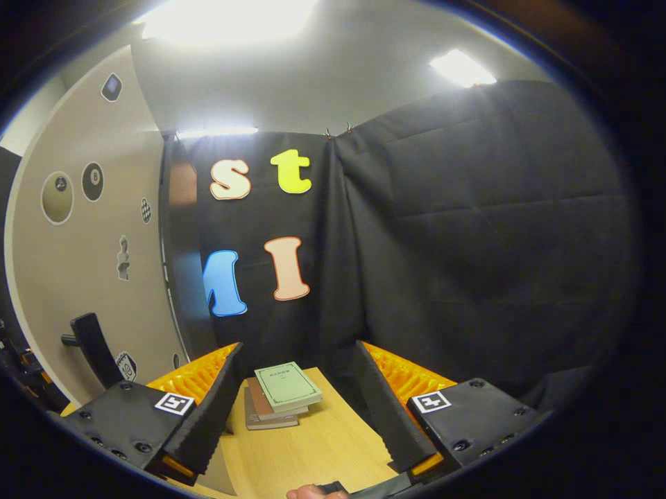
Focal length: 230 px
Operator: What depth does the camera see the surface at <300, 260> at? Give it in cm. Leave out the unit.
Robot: 92.1
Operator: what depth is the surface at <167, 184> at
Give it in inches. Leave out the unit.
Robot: 11.8
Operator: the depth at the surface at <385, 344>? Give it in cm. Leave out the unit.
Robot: 80.9
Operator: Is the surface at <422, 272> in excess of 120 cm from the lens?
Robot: no
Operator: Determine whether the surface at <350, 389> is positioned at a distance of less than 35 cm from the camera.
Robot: no
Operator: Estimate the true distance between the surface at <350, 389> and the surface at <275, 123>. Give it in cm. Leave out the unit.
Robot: 157.4
